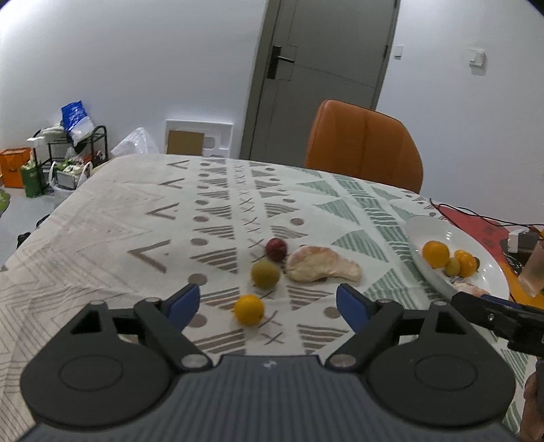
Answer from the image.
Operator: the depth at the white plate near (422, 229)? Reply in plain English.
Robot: Roughly 34.3 cm.
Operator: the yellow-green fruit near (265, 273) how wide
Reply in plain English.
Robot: Something like 2.8 cm.
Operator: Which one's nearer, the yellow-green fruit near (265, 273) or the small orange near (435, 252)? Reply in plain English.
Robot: That's the yellow-green fruit.
